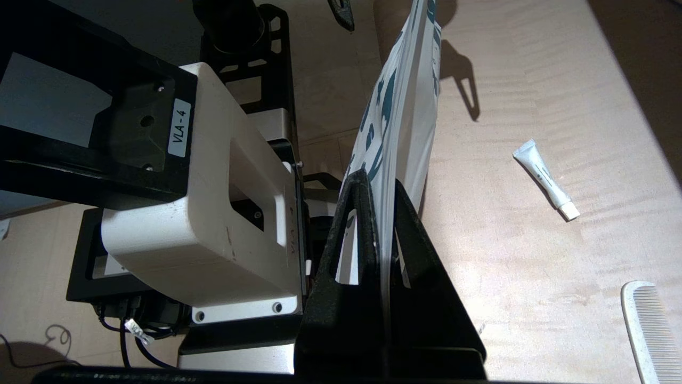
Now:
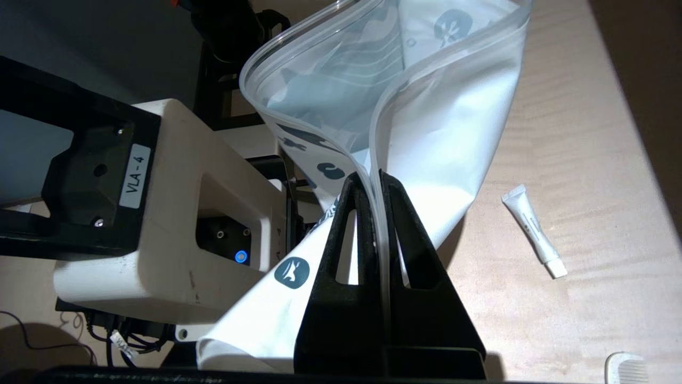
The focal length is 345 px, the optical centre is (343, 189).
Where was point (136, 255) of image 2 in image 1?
[186, 200]
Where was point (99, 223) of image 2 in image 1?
[149, 169]
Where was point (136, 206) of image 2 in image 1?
[182, 155]
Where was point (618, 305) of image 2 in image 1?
[627, 240]
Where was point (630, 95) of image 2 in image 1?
[621, 57]
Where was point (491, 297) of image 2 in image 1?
[511, 243]
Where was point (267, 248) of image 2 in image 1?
[283, 224]
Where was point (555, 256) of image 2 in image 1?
[568, 199]
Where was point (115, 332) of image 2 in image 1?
[129, 319]
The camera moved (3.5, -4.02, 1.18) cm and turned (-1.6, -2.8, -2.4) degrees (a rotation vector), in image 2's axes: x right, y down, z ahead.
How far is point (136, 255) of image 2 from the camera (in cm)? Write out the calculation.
In image 1: (186, 200)
Lens distortion: small
With the camera's turn undone = (186, 200) rotated by (1.6, 2.8, 2.4) degrees = (206, 184)
Shift in y = 184 - 255 = -71 px
Pixels from centre = 184 - 189 = -5 px
Depth = (focal length * move down - pixels from centre * move ahead) / shift = (345 * (-4.02) - (-5) * 1.18) / (-71) = (-1386.9 - (-5.9)) / (-71) = -1381 / (-71) = 19.5 cm
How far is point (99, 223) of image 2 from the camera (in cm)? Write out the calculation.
In image 1: (149, 169)
Lens distortion: small
With the camera's turn undone = (149, 169) rotated by (1.6, 2.8, 2.4) degrees = (171, 152)
Shift in x = 171 - 99 = 72 px
Pixels from centre = 171 - 343 = -172 px
Depth = (focal length * move right - pixels from centre * move ahead) / shift = (345 * 3.5 - (-172) * 1.18) / 72 = (1207.5 - (-202.96)) / 72 = 1410.46 / 72 = 19.6 cm
